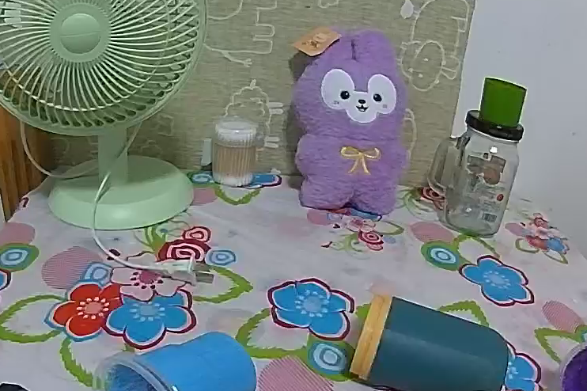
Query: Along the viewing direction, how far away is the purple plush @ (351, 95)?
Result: Somewhere near 530 mm.
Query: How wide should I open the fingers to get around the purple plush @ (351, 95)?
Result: That'd be about 121 mm.
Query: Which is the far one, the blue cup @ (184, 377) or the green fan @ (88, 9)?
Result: The green fan, by depth.
